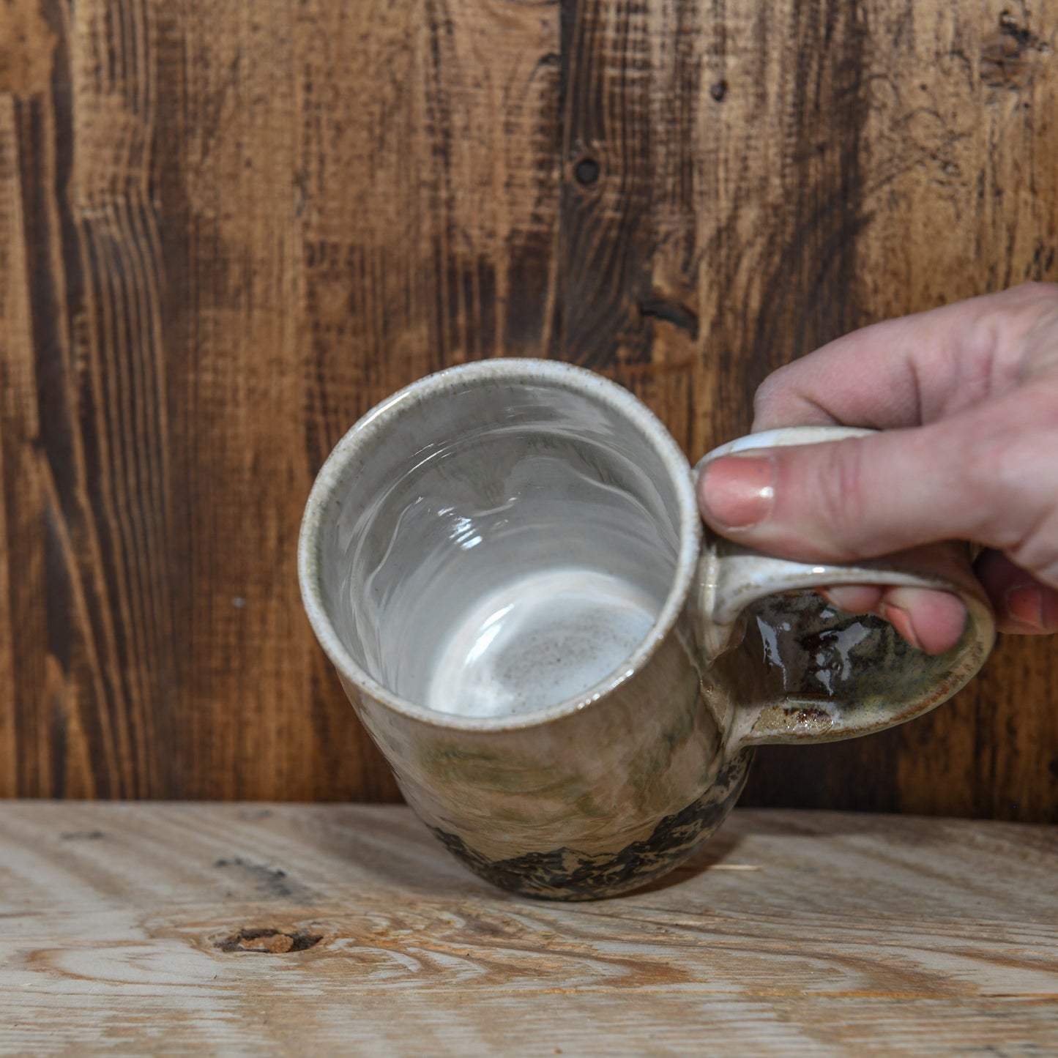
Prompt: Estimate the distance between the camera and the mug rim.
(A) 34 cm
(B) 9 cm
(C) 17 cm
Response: (A)

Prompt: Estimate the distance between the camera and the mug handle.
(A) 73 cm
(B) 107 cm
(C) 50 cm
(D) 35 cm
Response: (D)

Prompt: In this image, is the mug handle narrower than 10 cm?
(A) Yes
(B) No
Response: (A)

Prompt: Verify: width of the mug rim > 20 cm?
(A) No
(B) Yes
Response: (A)

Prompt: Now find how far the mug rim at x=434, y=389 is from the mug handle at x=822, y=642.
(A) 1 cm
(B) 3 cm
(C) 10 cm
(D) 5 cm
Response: (C)

